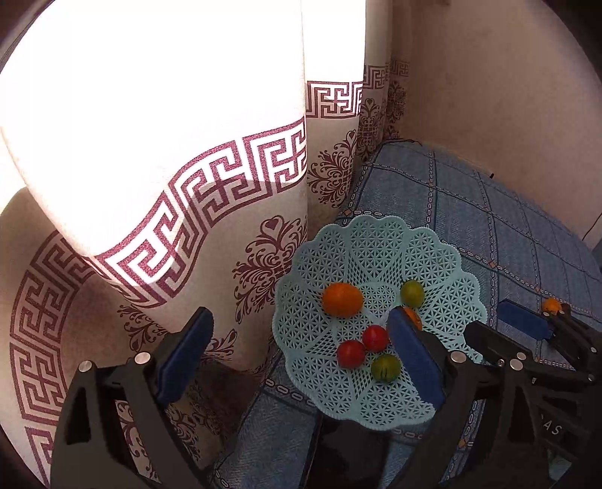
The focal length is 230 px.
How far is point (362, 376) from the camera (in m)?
0.195
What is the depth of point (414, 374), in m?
0.075
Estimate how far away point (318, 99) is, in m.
0.230
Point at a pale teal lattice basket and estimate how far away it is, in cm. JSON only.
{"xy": [375, 255], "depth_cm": 26.3}
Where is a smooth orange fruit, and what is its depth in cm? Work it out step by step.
Pixel: (341, 299)
Opposite edges: (342, 282), (342, 317)
Span in pixels = 317 - 282 = 35 px
True span: about 3.5 cm
Depth = focal length * true span / span in pixels = 230 * 3.5 / 35 = 23.0 cm
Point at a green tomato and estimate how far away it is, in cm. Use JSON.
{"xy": [385, 369], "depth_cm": 18.0}
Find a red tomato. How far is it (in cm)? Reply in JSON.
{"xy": [350, 352], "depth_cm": 19.5}
